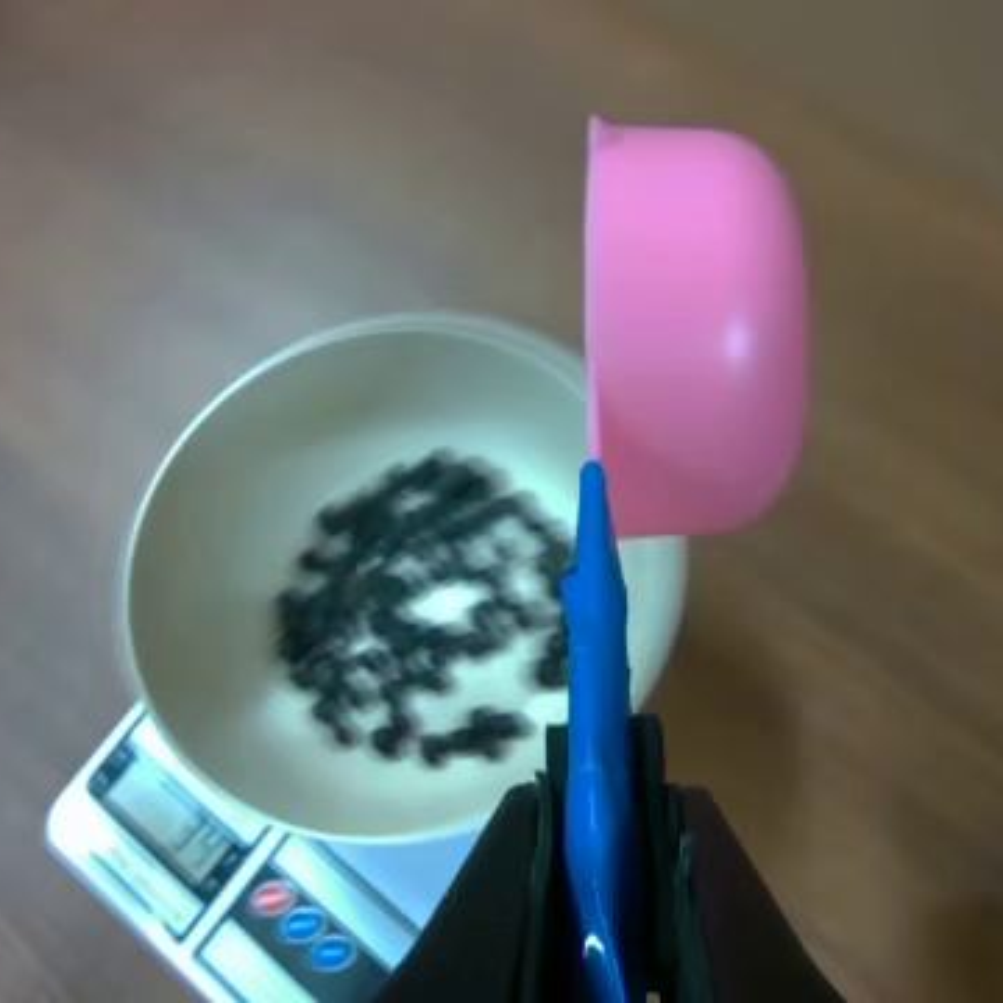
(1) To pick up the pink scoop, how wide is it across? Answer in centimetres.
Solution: Looks like 3.3 cm.
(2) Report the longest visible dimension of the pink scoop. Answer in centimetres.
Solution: 6.4 cm or so.
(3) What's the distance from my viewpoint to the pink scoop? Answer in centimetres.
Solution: Maybe 13.2 cm.
